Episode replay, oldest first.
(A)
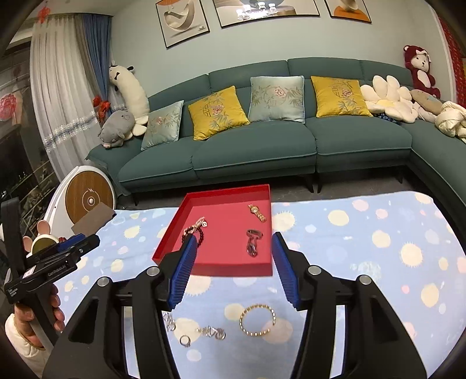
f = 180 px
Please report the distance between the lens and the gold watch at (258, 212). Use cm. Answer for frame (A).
That's 44.4 cm.

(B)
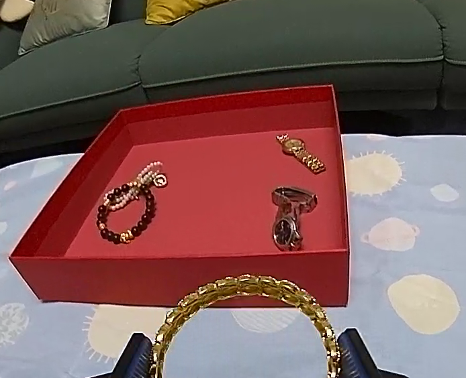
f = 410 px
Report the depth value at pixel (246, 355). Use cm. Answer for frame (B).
Depth: 22.9 cm.

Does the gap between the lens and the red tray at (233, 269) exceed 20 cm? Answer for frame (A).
yes

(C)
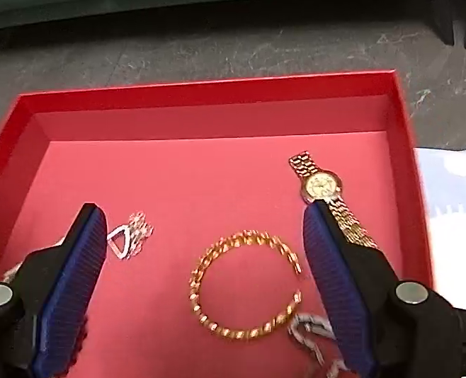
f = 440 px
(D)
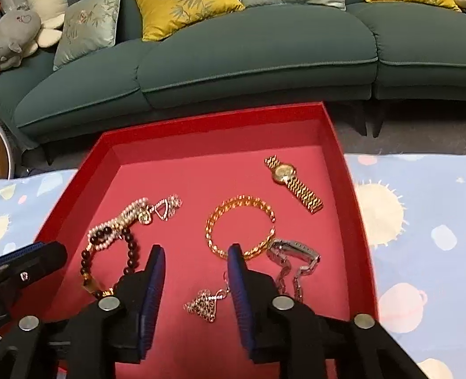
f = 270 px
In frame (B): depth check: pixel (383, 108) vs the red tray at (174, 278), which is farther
That's pixel (383, 108).

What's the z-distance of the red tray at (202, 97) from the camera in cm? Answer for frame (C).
24.8 cm.

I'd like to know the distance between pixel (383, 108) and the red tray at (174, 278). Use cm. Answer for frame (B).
Just about 82.8 cm.

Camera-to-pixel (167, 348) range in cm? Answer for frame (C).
That's 20.8 cm.

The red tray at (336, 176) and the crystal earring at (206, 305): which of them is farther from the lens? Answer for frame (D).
My answer is the red tray.

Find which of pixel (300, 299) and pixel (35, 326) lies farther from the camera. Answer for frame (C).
Pixel (300, 299) is the more distant one.

